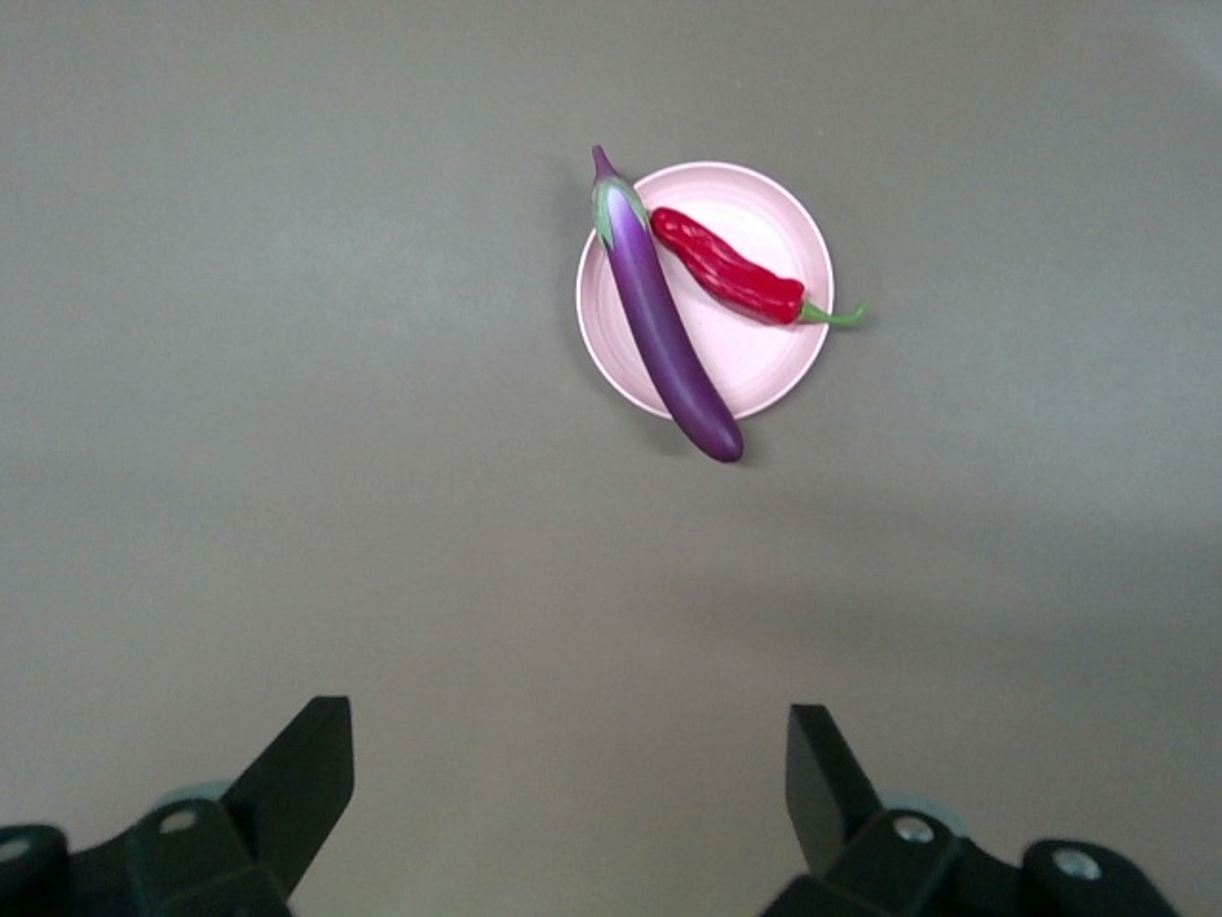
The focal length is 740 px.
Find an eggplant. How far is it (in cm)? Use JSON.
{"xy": [684, 386], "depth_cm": 54.4}
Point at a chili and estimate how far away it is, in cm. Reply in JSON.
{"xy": [770, 297], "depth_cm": 55.8}
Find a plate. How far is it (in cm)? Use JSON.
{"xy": [757, 362], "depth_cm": 59.6}
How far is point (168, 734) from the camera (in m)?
0.65
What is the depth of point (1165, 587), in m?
0.61
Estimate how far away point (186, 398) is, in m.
0.62
